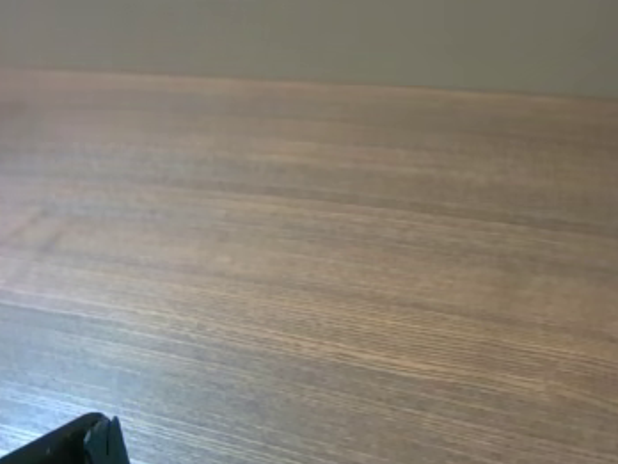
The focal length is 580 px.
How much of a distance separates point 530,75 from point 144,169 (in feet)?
1.242

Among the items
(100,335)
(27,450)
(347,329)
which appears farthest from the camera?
(100,335)

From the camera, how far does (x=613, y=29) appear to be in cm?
49.6

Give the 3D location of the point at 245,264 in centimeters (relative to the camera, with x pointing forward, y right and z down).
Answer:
(40.5, -4.1, 2.2)

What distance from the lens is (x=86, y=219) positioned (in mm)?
480

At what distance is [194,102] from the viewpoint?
64.6 cm

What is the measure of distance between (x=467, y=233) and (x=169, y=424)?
22.6 cm

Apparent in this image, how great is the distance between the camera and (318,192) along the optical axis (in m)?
0.467

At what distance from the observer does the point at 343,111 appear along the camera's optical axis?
0.582m

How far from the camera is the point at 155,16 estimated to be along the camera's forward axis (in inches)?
26.68

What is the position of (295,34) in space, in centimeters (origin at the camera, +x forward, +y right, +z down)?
(62.5, -1.2, -21.1)

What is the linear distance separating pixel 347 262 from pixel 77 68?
21.34 inches

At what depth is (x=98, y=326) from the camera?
37.6cm

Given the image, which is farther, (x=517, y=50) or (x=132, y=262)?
(x=517, y=50)

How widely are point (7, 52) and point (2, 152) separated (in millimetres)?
265

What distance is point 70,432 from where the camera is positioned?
0.291ft

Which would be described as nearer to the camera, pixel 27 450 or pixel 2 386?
pixel 27 450

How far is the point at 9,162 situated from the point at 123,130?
10.4 cm

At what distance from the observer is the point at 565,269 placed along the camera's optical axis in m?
0.354

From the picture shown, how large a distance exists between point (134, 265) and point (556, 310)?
0.284 m

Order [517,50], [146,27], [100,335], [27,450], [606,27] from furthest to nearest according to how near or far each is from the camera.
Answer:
[146,27], [517,50], [606,27], [100,335], [27,450]

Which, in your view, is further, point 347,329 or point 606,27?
point 606,27

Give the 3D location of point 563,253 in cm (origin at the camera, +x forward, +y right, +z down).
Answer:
(36.5, 17.0, 1.4)
